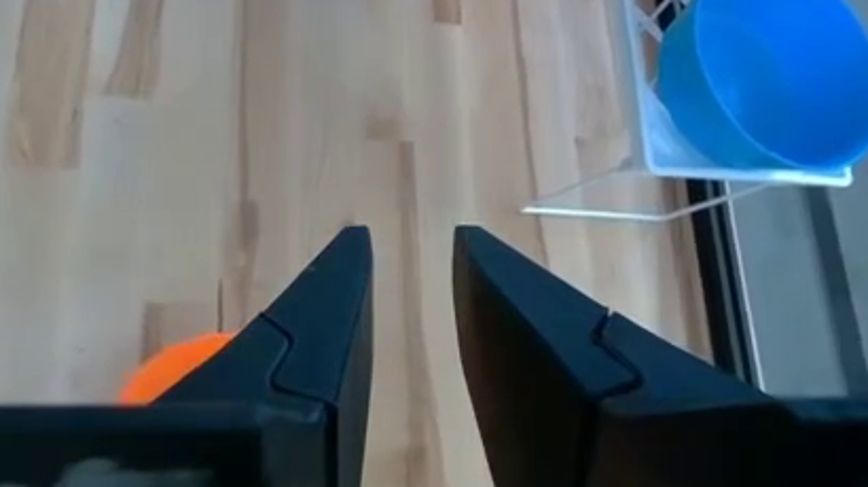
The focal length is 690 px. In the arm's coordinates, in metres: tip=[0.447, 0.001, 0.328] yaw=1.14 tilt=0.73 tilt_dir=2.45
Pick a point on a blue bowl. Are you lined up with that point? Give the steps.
Blue bowl: at (769, 62)
Spot straight below the gripper: (257, 361)
Error right in the picture ≈ 0.274 m
Error up in the picture ≈ 0.161 m
Picture right, in the arm's axes = (cos(yaw), sin(yaw)) = (cos(1.14), sin(1.14)) = (0.418, 0.909)
Picture up, in the arm's axes = (-sin(yaw), cos(yaw)) = (-0.909, 0.418)
Move = error right × picture right + error up × picture up = 0.274 × (0.418, 0.909) + 0.161 × (-0.909, 0.418) = (-0.032, 0.316) m
Goal = tip + move = (0.447, 0.001) + (-0.032, 0.316) = (0.415, 0.317) m
Length of the move = √((-0.032)² + 0.316²) = 0.318 m
Lined up (within 0.02 m)? 0.318 ≥ 0.02, so no
